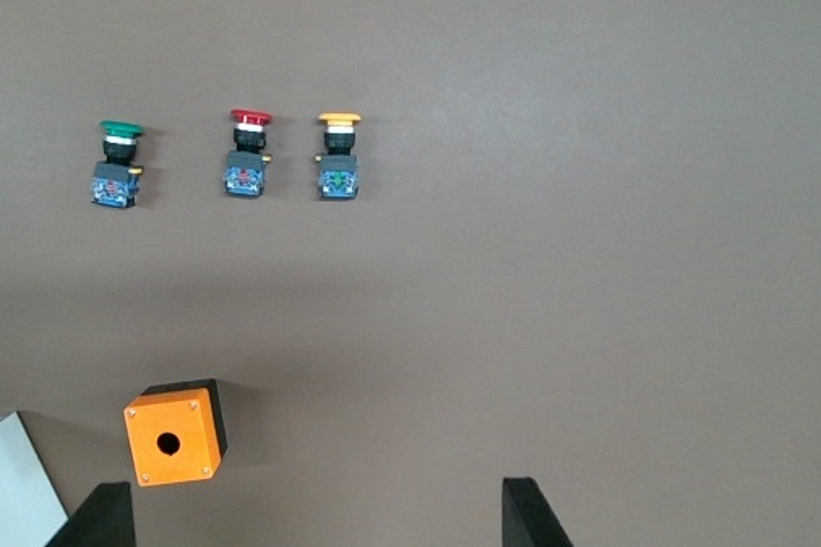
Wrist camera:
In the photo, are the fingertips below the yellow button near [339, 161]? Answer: Yes.
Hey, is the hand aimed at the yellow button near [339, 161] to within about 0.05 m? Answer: No.
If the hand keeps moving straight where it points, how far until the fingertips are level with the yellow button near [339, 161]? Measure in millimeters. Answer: 426 mm ahead.
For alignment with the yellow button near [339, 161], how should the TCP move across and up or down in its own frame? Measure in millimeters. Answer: It's 3 mm to the left and 103 mm up in the gripper's frame.
